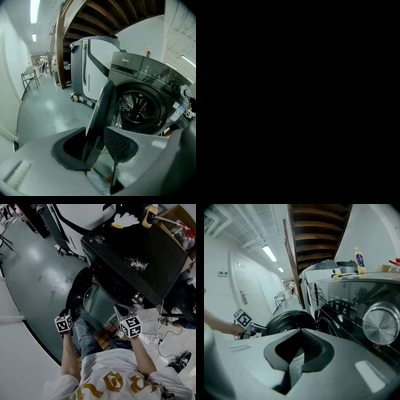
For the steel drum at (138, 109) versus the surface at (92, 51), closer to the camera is the surface at (92, 51).
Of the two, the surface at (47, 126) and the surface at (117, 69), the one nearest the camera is the surface at (117, 69).
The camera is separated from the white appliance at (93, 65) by 61 centimeters.
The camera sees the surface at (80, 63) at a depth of 66 centimeters.
